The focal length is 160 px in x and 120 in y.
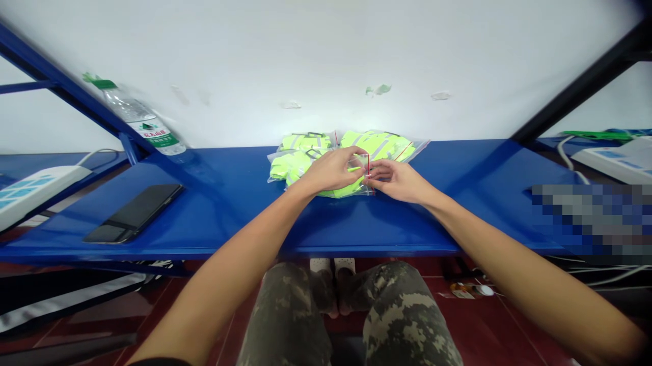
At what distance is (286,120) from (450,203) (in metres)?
0.443

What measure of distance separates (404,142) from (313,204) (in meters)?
0.283

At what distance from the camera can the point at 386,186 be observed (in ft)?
0.847

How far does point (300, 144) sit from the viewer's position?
1.412 ft

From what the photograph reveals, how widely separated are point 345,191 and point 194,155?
1.829 feet

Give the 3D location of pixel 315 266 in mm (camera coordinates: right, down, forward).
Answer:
(-55, 575, 838)

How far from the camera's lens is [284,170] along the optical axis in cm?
33.8

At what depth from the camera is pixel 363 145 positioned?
14.87 inches

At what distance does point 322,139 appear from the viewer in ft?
1.450

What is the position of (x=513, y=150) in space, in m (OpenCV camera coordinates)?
(0.598, -0.140, 0.508)

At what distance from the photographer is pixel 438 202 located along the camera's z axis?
0.730ft

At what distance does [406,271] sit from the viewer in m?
0.429

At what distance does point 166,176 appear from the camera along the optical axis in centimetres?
57.6

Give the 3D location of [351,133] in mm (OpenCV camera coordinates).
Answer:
(69, -176, 425)

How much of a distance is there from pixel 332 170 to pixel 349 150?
56 millimetres

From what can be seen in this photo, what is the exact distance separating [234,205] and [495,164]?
94.3 cm

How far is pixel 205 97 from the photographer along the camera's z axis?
1.272 ft
